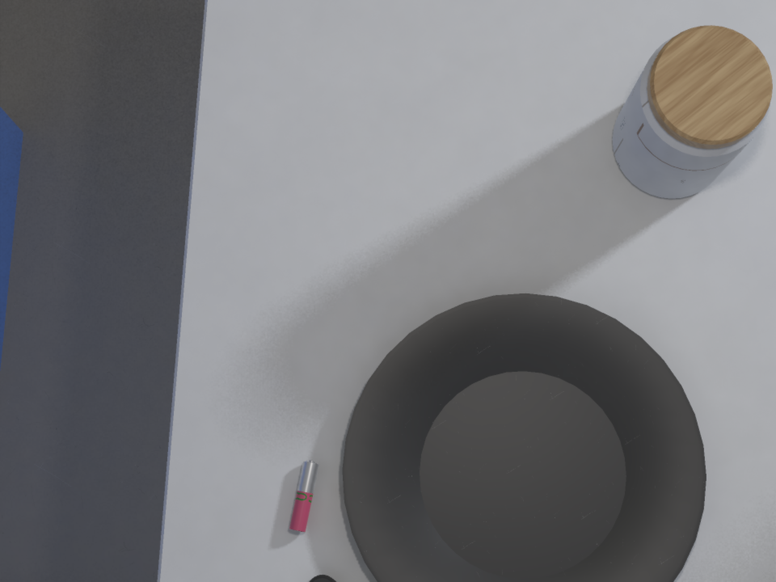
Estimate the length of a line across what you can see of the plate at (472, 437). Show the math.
Real size ≈ 22.4 cm
Edges: (346, 437), (701, 437)
Apparent size = 701 − 346 = 355 px
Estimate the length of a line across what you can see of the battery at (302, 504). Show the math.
Real size ≈ 4.5 cm
Edges: (297, 530), (311, 460)
Apparent size = √((311 − 297)² + (530 − 460)²) = 71 px
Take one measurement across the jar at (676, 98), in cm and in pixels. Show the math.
Real size ≈ 7.3 cm
Edges: (644, 68), (737, 153)
Apparent size = √((737 − 644)² + (153 − 68)²) = 126 px
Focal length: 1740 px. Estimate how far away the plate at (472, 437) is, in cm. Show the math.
Distance = focal length × real size / apparent size = 1740 × 22.4 / 355 = 109.8 cm
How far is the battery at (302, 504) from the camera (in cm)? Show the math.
Distance = focal length × real size / apparent size = 1740 × 4.5 / 71 = 110.3 cm
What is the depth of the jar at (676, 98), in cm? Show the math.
Distance = focal length × real size / apparent size = 1740 × 7.3 / 126 = 100.8 cm
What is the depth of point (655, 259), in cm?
113.0
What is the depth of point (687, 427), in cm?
109.9
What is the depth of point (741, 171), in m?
1.138
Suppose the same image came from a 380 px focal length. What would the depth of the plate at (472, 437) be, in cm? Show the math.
Distance = focal length × real size / apparent size = 380 × 22.4 / 355 = 24.0 cm
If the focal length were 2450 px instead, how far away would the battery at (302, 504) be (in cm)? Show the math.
Distance = focal length × real size / apparent size = 2450 × 4.5 / 71 = 155.3 cm
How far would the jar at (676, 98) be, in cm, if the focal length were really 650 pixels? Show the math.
Distance = focal length × real size / apparent size = 650 × 7.3 / 126 = 37.7 cm
